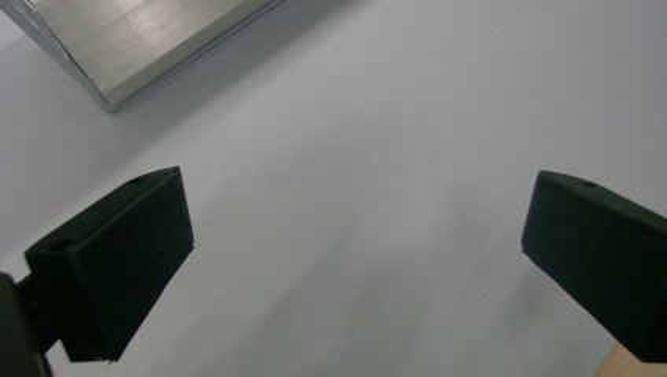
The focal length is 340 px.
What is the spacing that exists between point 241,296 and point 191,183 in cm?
6.6

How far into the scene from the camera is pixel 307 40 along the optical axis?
213 mm

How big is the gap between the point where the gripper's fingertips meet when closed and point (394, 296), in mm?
45

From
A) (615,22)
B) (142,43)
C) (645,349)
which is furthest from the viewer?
(142,43)

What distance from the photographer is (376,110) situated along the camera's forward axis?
0.177 m

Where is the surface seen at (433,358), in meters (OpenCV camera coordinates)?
(0.034, 0.059, 0.117)

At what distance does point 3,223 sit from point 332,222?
0.171 m

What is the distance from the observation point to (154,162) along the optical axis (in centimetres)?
18.0

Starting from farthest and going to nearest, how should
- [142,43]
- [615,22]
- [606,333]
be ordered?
[142,43], [615,22], [606,333]

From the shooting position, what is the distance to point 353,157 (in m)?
0.164

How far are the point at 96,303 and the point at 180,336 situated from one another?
8.3 cm

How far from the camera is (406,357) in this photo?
0.388 ft

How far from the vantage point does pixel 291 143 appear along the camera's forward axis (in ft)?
0.569

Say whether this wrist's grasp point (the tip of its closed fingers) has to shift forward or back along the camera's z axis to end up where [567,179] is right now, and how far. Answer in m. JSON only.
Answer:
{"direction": "back", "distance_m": 0.031}

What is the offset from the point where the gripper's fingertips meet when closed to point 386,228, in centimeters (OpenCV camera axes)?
(1.2, 1.5, 3.2)

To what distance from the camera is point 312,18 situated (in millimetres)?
223

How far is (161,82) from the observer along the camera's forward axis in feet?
0.692

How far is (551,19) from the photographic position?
0.627 feet

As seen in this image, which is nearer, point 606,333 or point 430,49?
point 606,333

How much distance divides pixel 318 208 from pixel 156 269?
0.083 meters

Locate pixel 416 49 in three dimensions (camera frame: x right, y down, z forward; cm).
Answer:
(4.7, -8.0, 19.5)

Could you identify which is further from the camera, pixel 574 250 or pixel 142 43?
pixel 142 43

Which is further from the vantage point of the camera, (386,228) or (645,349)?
(386,228)

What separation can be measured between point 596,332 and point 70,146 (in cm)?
26.5

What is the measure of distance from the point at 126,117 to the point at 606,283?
0.231 m

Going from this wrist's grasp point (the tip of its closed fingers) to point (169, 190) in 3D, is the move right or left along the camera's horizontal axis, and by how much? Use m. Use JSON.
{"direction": "left", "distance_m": 0.050}

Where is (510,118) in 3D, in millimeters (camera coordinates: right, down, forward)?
(85, -34, 163)
